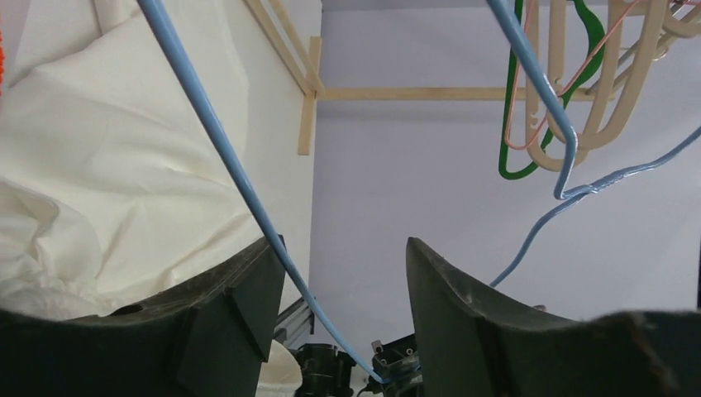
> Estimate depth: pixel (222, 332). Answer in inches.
3.3
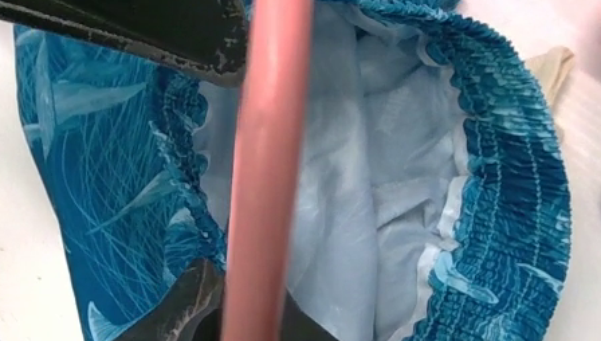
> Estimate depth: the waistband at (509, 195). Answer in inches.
9.3
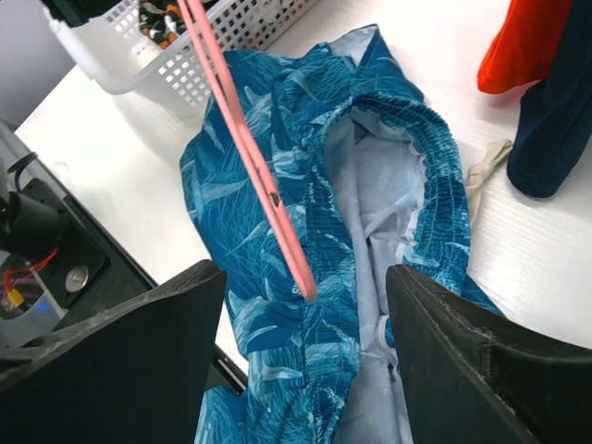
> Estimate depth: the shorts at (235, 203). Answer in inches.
14.7
